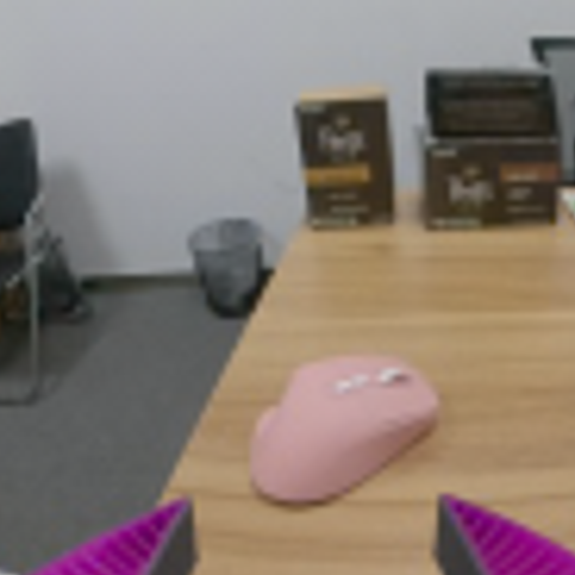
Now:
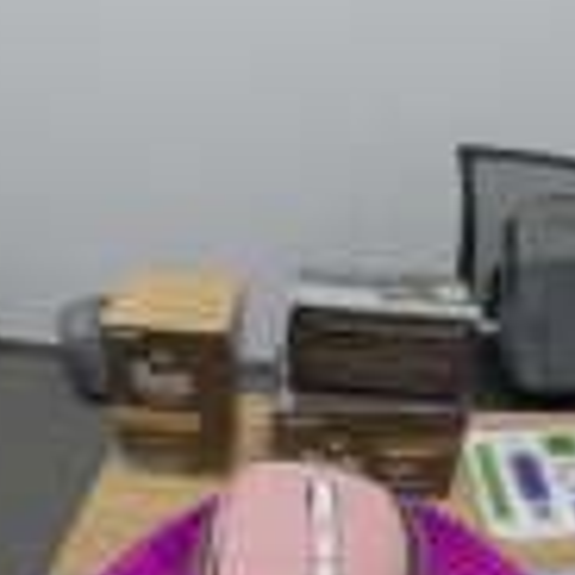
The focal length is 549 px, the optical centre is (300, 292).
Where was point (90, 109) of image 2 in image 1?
[196, 51]
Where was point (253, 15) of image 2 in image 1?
out of view
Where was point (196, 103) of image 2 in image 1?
[292, 33]
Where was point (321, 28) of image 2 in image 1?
out of view
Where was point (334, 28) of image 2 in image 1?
out of view
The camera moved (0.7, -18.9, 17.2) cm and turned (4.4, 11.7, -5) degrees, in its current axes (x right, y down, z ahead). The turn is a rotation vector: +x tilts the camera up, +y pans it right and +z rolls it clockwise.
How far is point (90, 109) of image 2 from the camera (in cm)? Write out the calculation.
Same point in image 1: (196, 51)
Lens distortion: too large to triangulate
Depth ~ 164.3 cm
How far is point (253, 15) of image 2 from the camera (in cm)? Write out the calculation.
Same point in image 1: out of view, so can't triangulate
Depth ~ 149.2 cm
